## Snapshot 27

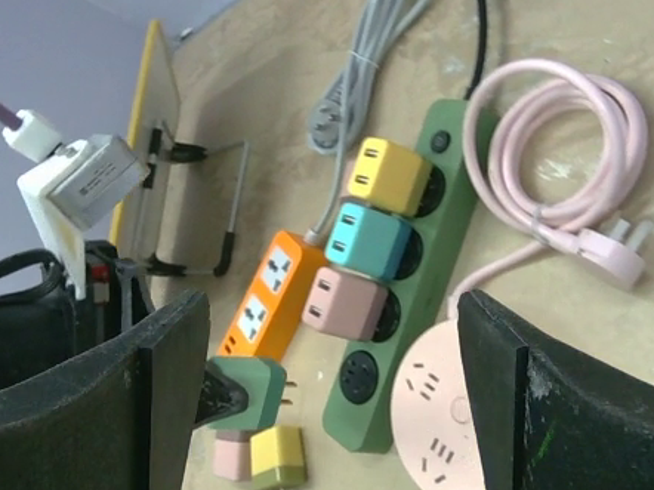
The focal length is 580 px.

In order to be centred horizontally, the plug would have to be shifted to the left.
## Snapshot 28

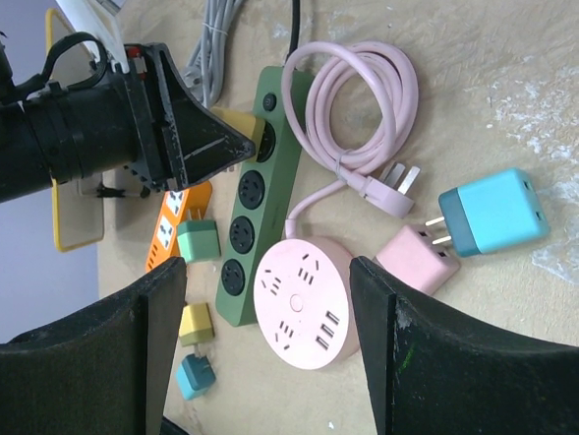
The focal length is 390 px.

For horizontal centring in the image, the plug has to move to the left.
